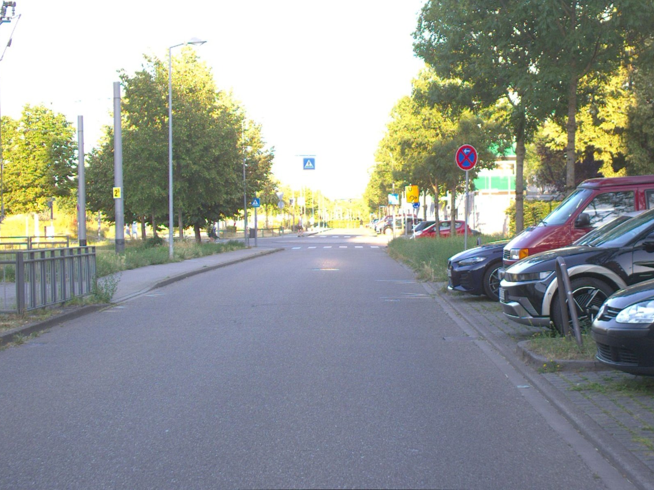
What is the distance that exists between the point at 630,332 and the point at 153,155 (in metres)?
51.3

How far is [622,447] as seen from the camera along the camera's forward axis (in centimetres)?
901

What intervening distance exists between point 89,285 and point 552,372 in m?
12.2

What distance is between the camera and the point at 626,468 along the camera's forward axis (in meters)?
8.50

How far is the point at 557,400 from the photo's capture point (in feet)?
38.1

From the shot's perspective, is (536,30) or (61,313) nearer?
(61,313)

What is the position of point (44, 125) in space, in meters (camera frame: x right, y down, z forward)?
(-15.99, -6.75, 79.35)

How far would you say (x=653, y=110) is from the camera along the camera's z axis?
186 feet

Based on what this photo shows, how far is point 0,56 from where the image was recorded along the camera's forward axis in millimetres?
31697

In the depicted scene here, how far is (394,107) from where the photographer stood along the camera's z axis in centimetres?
7091

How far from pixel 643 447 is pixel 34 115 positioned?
74.0m

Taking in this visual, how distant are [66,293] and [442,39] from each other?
15.4 m

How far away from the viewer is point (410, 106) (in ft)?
198

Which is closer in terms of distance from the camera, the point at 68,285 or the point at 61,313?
the point at 61,313

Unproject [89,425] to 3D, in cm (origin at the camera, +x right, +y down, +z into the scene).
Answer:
(-174, 131, 1027)

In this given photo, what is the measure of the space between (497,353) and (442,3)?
780 inches

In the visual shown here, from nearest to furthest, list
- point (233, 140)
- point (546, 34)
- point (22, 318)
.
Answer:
point (22, 318) < point (546, 34) < point (233, 140)

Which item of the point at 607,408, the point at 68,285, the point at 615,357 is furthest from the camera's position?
the point at 68,285

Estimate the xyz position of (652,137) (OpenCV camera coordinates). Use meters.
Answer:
(13.77, -4.52, 59.21)

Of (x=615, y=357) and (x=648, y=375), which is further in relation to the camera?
(x=615, y=357)

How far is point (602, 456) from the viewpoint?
8.96 m

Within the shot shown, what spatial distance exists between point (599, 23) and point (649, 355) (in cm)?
1580

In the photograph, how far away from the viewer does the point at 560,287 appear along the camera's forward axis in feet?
51.0
